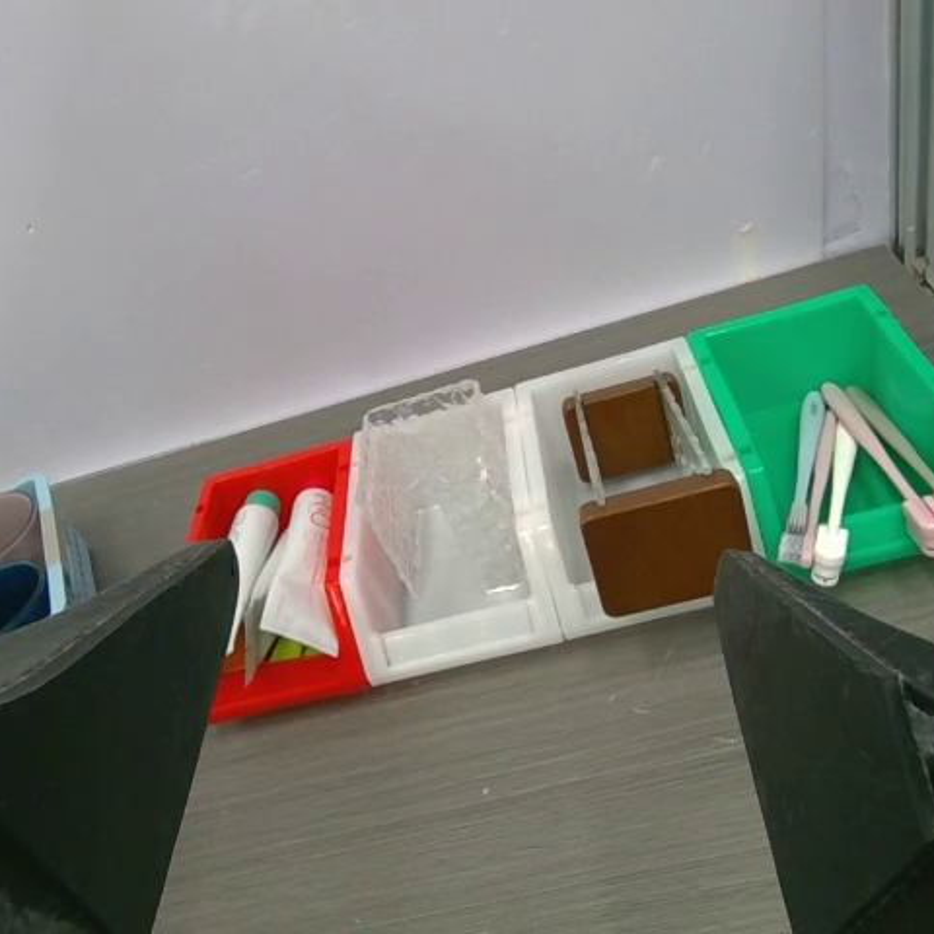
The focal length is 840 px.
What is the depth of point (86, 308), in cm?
74.8
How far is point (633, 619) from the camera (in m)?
0.49
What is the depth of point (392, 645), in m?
0.50
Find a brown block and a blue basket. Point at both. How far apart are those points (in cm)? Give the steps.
Brown block: at (660, 534), depth ≈ 40.8 cm
Blue basket: at (71, 578), depth ≈ 61.6 cm
Gap across the image ≈ 39.3 cm
Depth gap = 61.6 - 40.8 = 20.8 cm
Straight-line distance = √(gap across the image² + depth gap²) = √(39.3² + 20.8²) = 44.5 cm
